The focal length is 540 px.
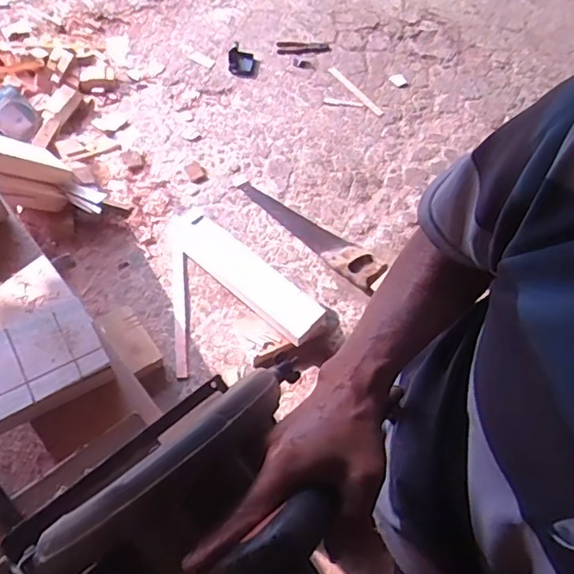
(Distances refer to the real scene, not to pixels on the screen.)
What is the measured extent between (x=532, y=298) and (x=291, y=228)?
1414 millimetres

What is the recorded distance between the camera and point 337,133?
1.859 metres

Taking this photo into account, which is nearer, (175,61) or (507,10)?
(175,61)

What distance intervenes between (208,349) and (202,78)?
0.994 meters

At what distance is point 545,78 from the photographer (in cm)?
209.0

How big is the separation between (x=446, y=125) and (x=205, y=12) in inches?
38.42

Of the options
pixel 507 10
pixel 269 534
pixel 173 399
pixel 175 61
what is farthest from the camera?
pixel 507 10

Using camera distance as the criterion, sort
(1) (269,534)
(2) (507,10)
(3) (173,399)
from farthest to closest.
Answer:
(2) (507,10)
(3) (173,399)
(1) (269,534)

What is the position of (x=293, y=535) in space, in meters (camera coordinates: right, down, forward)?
(0.004, 0.148, 0.324)

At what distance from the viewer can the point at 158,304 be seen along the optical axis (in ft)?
5.001

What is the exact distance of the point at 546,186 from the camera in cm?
25.8

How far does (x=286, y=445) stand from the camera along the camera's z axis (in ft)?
1.178

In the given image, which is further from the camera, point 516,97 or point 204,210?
point 516,97

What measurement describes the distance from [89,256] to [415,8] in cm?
164.7

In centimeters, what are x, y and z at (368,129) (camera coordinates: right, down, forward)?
(28.0, -54.3, 188.8)

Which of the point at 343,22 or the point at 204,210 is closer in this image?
the point at 204,210

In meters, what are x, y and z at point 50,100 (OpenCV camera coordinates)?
(-0.766, -0.603, 1.739)

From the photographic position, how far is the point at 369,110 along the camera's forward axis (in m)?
1.931

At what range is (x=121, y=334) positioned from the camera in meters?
1.409

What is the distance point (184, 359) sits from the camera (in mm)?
1454

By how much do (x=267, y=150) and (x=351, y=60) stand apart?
526 millimetres

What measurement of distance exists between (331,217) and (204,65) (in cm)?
74.7

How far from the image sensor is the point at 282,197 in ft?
5.662
